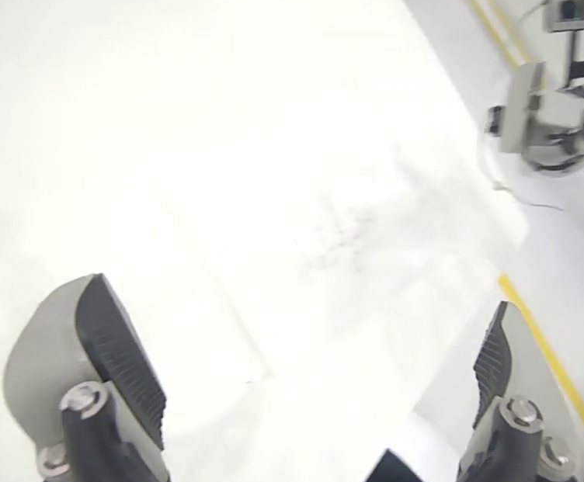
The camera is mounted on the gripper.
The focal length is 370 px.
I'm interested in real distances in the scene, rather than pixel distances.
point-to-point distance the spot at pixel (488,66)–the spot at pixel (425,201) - 250.7 centimetres
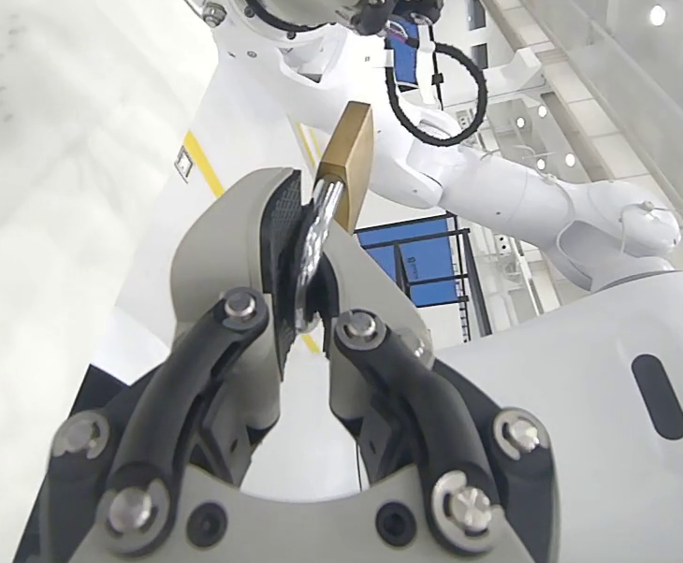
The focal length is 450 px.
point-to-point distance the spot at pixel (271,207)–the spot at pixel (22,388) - 26.2 centimetres
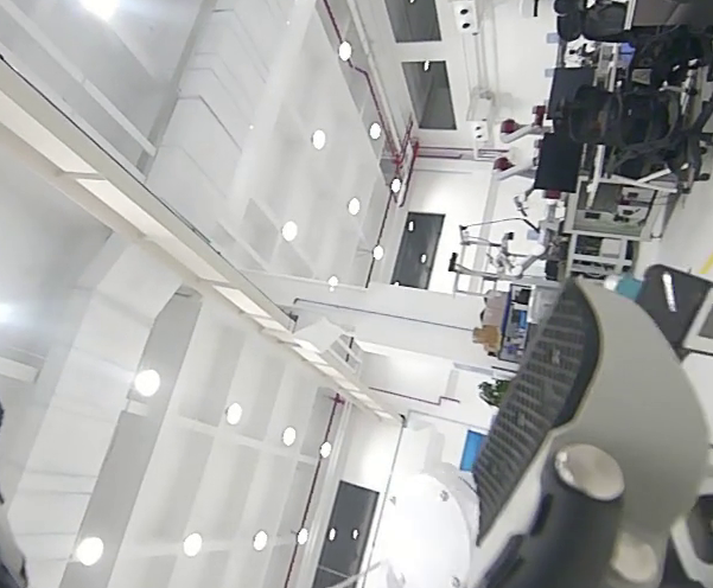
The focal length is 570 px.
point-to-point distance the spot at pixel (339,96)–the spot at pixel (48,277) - 396.9 centimetres
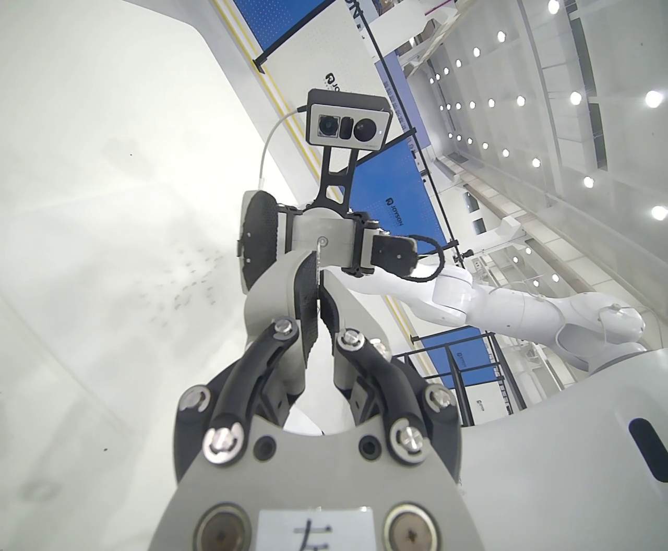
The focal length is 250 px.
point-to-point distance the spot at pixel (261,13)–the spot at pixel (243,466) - 329.6 centimetres
